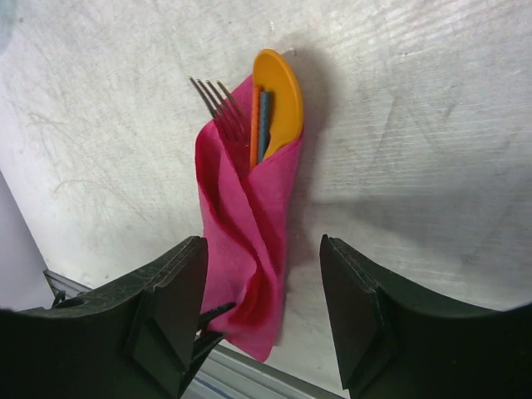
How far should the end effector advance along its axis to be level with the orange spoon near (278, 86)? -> 58 mm or so.
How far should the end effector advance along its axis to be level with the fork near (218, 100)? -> 88 mm or so.
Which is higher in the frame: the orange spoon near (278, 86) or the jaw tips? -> The orange spoon near (278, 86) is higher in the frame.
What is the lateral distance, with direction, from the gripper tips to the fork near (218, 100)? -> 25 mm left or so.
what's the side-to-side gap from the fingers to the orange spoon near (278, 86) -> 9 mm right.
